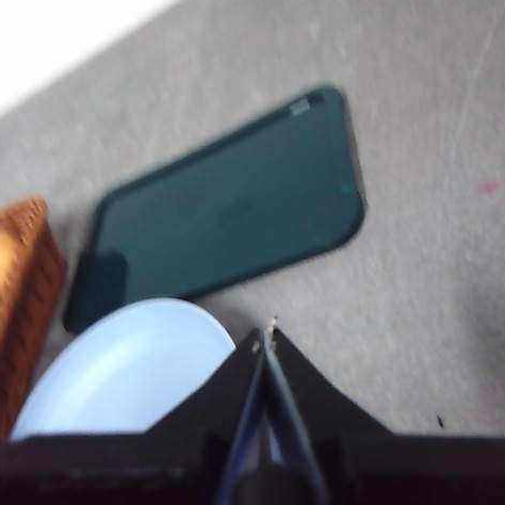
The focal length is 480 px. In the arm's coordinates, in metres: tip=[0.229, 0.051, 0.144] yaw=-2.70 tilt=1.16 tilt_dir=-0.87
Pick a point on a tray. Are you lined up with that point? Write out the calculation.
Tray: pixel (225, 223)
Where the gripper would land, going straight down: (419, 496)
Error right in the image ≈ -0.103 m
Error up in the image ≈ 0.199 m
Image right, in the arm's axes = (cos(yaw), sin(yaw)) = (cos(-2.70), sin(-2.70)) = (-0.904, -0.427)
Image up, in the arm's axes = (-sin(yaw), cos(yaw)) = (0.427, -0.904)
Move = error right × image right + error up × image up = -0.103 × (-0.904, -0.427) + 0.199 × (0.427, -0.904) = (0.178, -0.136) m
New position = tip + move = (0.229, 0.051) + (0.178, -0.136) = (0.407, -0.085) m
Distance to move = √(0.178² + (-0.136)²) = 0.224 m
Lined up (within 0.02 m)? 0.224 ≥ 0.02, so no
